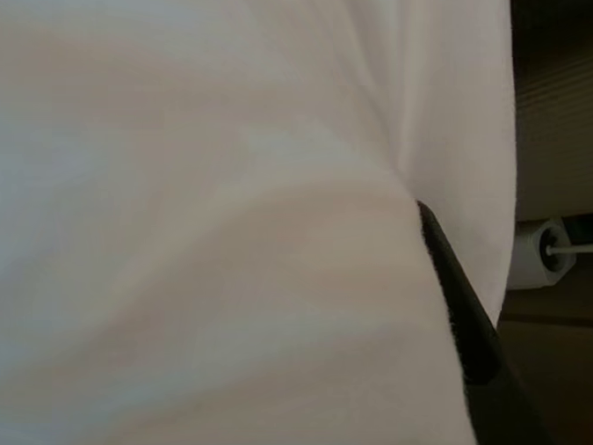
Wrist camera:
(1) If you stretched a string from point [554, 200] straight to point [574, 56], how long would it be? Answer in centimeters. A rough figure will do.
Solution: 25 centimeters
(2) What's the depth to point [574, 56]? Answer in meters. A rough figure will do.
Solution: 0.73 meters
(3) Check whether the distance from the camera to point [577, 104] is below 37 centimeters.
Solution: No
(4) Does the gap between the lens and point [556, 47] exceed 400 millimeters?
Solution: Yes
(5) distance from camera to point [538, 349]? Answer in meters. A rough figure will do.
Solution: 0.94 meters
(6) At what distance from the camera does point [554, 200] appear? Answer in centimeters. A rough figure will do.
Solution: 89 centimeters
